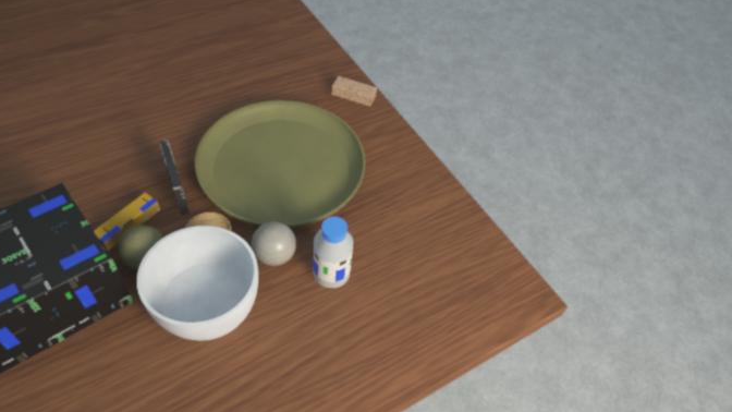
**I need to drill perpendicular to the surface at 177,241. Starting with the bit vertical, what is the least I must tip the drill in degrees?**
86

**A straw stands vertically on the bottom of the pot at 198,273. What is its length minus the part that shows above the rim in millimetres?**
61

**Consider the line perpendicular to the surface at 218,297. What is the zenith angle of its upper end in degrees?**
0

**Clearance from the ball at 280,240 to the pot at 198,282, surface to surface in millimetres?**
13

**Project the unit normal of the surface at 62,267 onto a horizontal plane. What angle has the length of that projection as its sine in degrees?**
0

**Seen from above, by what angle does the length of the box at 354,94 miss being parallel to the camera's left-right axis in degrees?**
19

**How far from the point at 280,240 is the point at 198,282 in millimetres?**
119

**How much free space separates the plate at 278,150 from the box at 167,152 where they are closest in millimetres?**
24

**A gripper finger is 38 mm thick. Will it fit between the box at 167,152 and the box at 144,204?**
Nope

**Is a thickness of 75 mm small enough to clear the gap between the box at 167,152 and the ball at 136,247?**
Nope

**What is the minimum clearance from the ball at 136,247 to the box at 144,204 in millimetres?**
21

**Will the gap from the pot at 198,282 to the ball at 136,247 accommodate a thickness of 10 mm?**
Nope

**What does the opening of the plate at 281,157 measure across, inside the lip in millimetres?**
239

